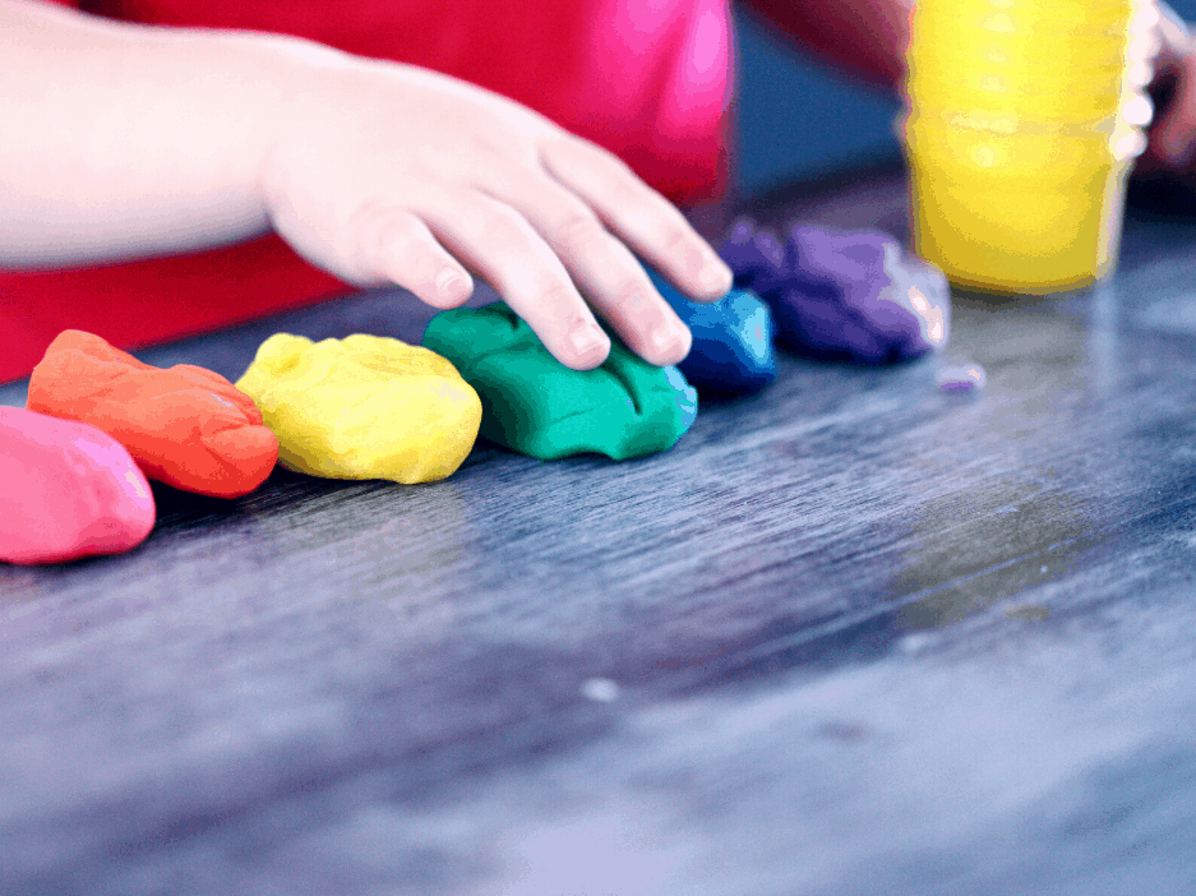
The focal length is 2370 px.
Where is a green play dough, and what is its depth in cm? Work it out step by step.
Pixel: (559, 391)
Opposite edges: (424, 342), (684, 430)
Size in pixels = √((684 - 424)² + (430 - 342)²) = 274 px
Actual size ≈ 6.6 cm
Distance = focal length · actual size / size in pixels = 2370 · 6.6 / 274 = 57.1 cm
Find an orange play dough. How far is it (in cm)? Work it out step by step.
Pixel: (157, 415)
Opposite edges: (41, 360), (271, 467)
Size in pixels = √((271 - 41)² + (467 - 360)²) = 254 px
Actual size ≈ 5.8 cm
Distance = focal length · actual size / size in pixels = 2370 · 5.8 / 254 = 54.1 cm
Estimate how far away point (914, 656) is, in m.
0.481
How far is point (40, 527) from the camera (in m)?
0.506
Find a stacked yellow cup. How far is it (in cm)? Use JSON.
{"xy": [1030, 64], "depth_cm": 67.4}
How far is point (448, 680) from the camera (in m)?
0.470
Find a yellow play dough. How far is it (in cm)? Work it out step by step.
Pixel: (361, 407)
Opposite edges: (239, 380), (475, 432)
Size in pixels = √((475 - 239)² + (432 - 380)²) = 242 px
Actual size ≈ 5.6 cm
Distance = focal length · actual size / size in pixels = 2370 · 5.6 / 242 = 54.8 cm
